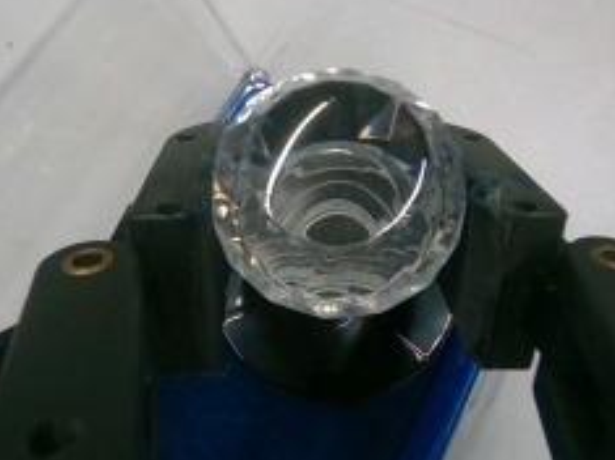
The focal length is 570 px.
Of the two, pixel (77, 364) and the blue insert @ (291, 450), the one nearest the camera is pixel (77, 364).
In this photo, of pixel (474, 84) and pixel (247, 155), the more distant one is pixel (474, 84).
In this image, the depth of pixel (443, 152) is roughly 9.9 cm.
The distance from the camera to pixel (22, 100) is 16.8 cm.
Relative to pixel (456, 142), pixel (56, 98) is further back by 6.0 cm.
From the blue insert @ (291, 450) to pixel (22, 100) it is 12.8 cm.
